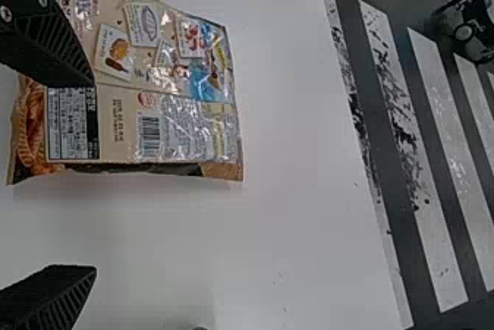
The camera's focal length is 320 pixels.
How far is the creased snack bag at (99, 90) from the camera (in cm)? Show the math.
Real size ≈ 19.5 cm
Edges: (19, 92), (233, 88)
Size in pixels = √((233 - 19)² + (92 - 88)²) = 214 px
Depth = focal length × real size / size in pixels = 320 × 19.5 / 214 = 29.2 cm
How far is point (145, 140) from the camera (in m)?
0.264
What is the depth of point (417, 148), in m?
2.281
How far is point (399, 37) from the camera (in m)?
2.661
